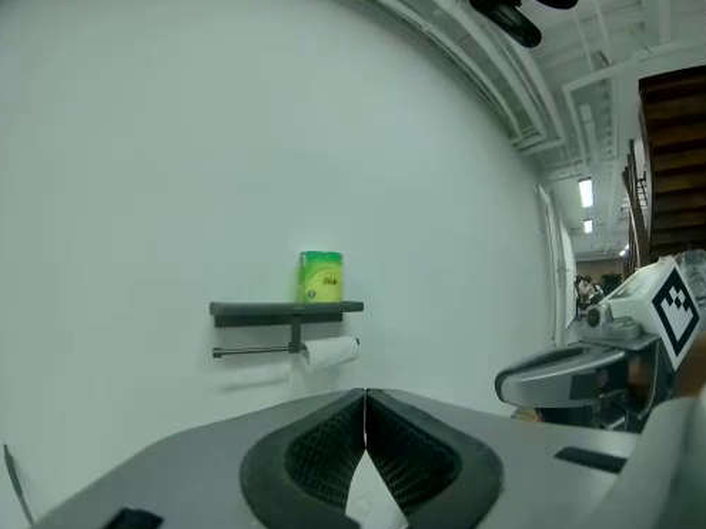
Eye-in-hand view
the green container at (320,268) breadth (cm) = 8.0
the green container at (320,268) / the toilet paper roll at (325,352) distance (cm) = 15.9
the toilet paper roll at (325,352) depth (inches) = 15.3
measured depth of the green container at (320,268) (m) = 0.403
